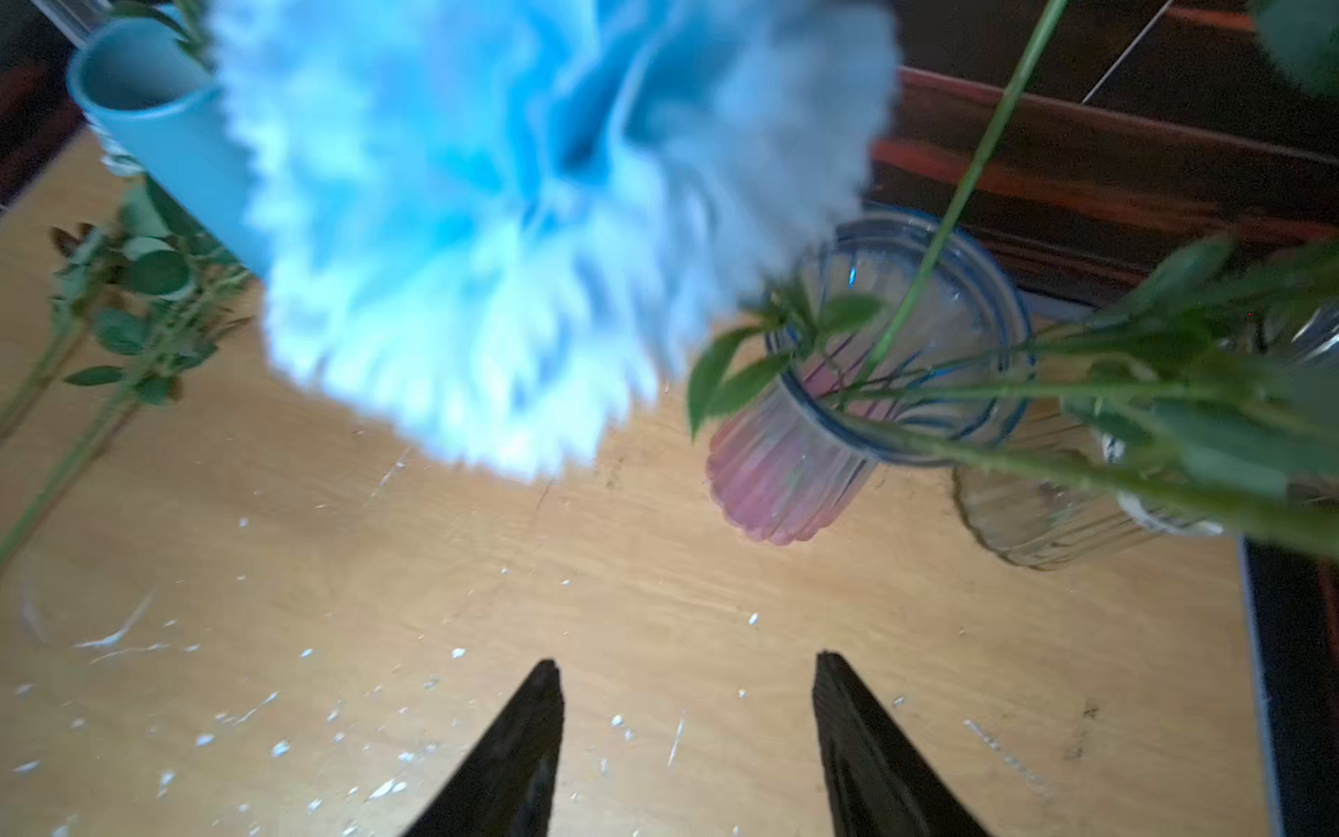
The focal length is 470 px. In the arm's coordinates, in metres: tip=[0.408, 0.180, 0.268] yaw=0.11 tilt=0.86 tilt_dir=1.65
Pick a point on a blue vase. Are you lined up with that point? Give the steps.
Blue vase: pixel (137, 82)
Spot straight below the gripper: (662, 640)
Gap right in the image: about -0.254 m
Gap up in the image: about 0.224 m
Image right, in the arm's axes = (cos(yaw), sin(yaw)) = (cos(0.11), sin(0.11)) = (0.994, 0.110)
Image up, in the arm's axes = (-sin(yaw), cos(yaw)) = (-0.110, 0.994)
Move = gap right * image right + gap up * image up = -0.254 * (0.994, 0.110) + 0.224 * (-0.110, 0.994) = (-0.277, 0.195) m
New position = tip + move = (0.408, 0.180) + (-0.277, 0.195) = (0.131, 0.375) m
Distance to move = sqrt((-0.277)^2 + 0.195^2) = 0.339 m
Lined up (within 0.02 m)? 0.339 >= 0.02, so no
